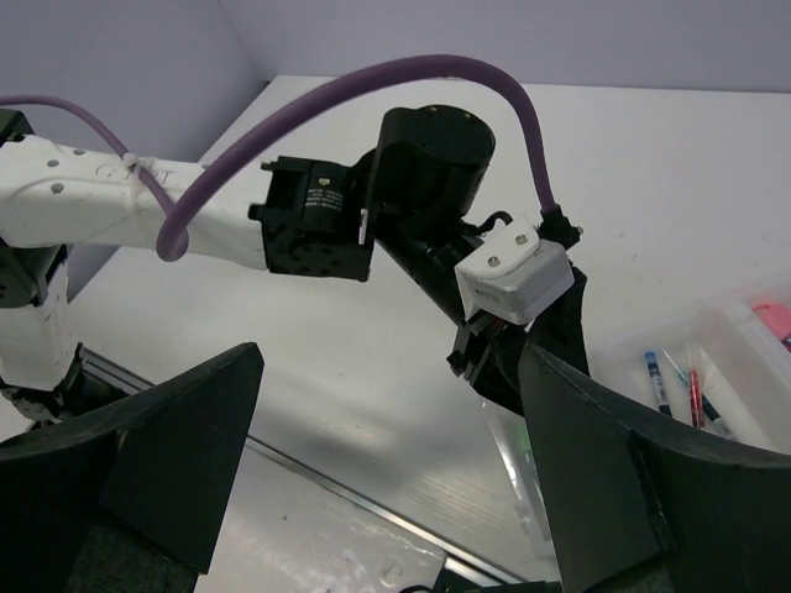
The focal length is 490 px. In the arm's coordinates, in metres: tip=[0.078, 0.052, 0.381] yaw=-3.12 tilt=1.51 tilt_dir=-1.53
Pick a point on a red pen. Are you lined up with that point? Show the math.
Red pen: at (696, 400)
Going straight down, the gripper lands at: (519, 546)
Error right in the picture ≈ 0.178 m
Error up in the picture ≈ 0.111 m
Picture right, in the arm's axes = (cos(yaw), sin(yaw)) = (cos(-3.12), sin(-3.12)) = (-1.000, -0.022)
Picture up, in the arm's axes = (-sin(yaw), cos(yaw)) = (0.022, -1.000)
Move = error right * picture right + error up * picture up = 0.178 * (-1.000, -0.022) + 0.111 * (0.022, -1.000) = (-0.176, -0.115) m
Target = tip + move = (0.078, 0.052) + (-0.176, -0.115) = (-0.098, -0.063) m
Length of the move = sqrt((-0.176)^2 + (-0.115)^2) = 0.210 m
Lined up (within 0.02 m)? 0.210 >= 0.02, so no
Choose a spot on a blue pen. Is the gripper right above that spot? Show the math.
Blue pen: at (658, 383)
Going straight down, the gripper lands at: (519, 546)
Error right in the picture ≈ 0.153 m
Error up in the picture ≈ 0.136 m
Picture right, in the arm's axes = (cos(yaw), sin(yaw)) = (cos(-3.12), sin(-3.12)) = (-1.000, -0.022)
Picture up, in the arm's axes = (-sin(yaw), cos(yaw)) = (0.022, -1.000)
Move = error right * picture right + error up * picture up = 0.153 * (-1.000, -0.022) + 0.136 * (0.022, -1.000) = (-0.150, -0.139) m
Target = tip + move = (0.078, 0.052) + (-0.150, -0.139) = (-0.072, -0.087) m
Length of the move = sqrt((-0.150)^2 + (-0.139)^2) = 0.205 m
Lined up (within 0.02 m)? 0.205 >= 0.02, so no
